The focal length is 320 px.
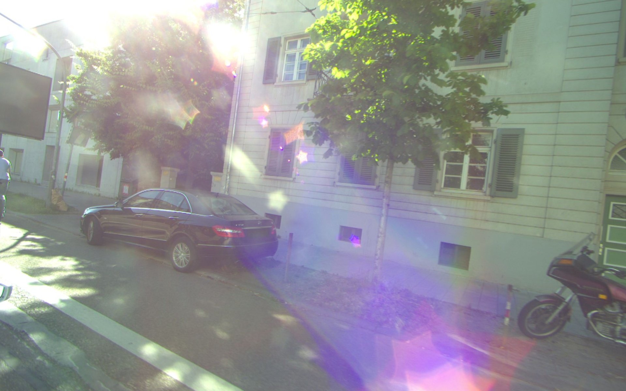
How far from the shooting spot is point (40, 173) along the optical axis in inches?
992

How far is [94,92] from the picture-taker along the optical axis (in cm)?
1393

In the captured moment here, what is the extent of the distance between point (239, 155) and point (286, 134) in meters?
2.25

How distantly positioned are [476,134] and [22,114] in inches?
789

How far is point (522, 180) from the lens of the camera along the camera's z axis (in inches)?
310

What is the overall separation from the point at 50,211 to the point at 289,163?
857cm

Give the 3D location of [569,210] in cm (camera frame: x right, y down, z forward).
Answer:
(584, 14, 737)

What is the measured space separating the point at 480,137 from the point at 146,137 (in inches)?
515

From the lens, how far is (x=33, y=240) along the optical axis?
6.97 m

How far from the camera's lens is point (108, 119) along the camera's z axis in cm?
1392

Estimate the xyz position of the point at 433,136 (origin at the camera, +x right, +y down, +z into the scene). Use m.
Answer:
(1.62, -0.88, 4.36)

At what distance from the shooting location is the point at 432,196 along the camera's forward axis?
8858 mm

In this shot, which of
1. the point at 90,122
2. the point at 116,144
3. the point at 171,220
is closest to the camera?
the point at 171,220

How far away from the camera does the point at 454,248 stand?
8.70 metres

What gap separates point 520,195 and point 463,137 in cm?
499

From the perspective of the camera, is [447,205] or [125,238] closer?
[125,238]

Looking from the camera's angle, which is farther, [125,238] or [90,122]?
[90,122]

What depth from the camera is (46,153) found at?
25.1 m

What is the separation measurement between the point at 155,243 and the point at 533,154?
873cm

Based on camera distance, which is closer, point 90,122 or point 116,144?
point 90,122

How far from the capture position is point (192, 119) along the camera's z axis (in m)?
11.9

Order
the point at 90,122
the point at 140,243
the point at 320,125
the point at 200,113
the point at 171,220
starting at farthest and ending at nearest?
1. the point at 90,122
2. the point at 200,113
3. the point at 140,243
4. the point at 171,220
5. the point at 320,125

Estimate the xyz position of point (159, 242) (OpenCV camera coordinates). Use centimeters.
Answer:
(-297, 71, 618)
